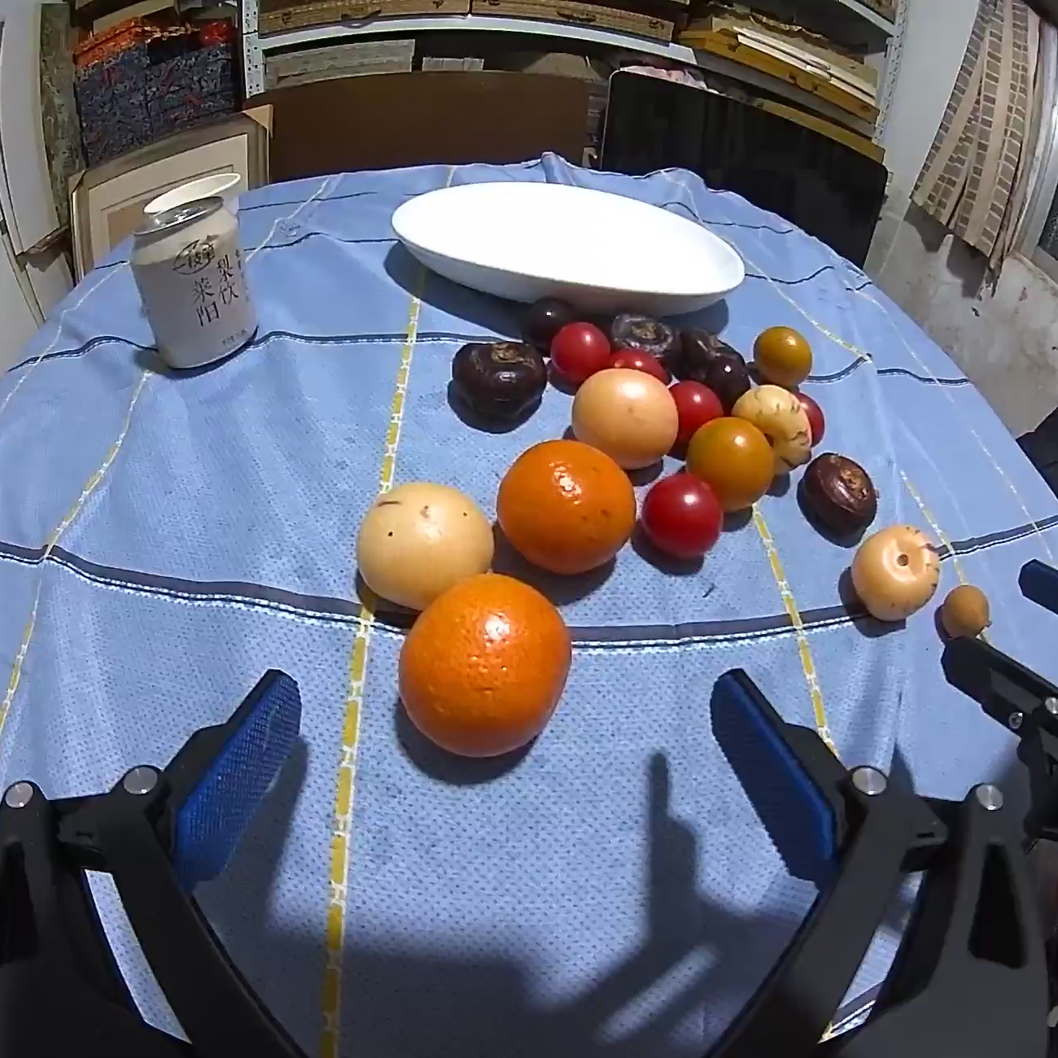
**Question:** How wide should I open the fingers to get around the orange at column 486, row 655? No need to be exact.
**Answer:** 0.04 m.

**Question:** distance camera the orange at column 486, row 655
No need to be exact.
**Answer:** 0.11 m.

